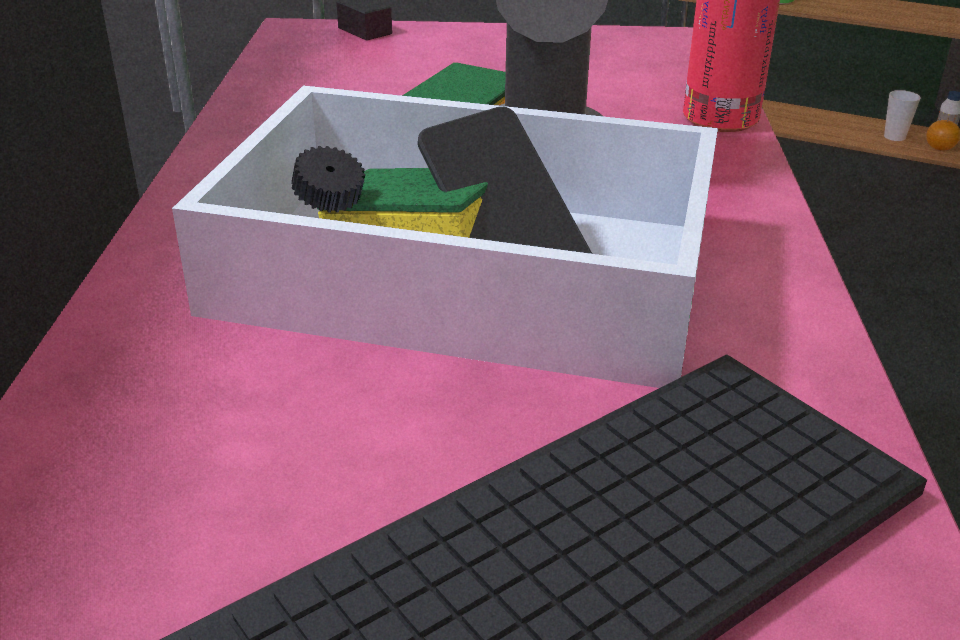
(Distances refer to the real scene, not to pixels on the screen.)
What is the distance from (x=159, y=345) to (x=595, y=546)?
0.300 meters

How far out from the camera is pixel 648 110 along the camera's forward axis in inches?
36.30

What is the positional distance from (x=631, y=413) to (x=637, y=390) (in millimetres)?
46

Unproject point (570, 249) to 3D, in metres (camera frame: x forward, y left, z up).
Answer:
(0.647, -0.056, 0.044)

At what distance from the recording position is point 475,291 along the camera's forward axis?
22.87 inches

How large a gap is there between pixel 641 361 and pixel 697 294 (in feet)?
0.360

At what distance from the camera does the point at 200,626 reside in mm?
427

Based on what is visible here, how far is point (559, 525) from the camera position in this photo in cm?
47.2

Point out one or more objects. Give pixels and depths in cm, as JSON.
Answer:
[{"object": "keyboard", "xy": [605, 530], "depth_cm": 47.4}]

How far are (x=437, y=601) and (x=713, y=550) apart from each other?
127mm

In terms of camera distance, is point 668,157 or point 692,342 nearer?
point 692,342

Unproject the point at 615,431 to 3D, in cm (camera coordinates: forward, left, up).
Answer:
(52.9, -6.9, -5.7)

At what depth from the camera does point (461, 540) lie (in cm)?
46.4

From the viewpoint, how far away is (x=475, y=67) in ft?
3.009

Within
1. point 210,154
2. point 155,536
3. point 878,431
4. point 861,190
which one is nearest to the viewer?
point 155,536

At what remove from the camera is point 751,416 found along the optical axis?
53.8cm

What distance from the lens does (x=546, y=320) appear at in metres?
0.580

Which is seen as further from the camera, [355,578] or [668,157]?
[668,157]
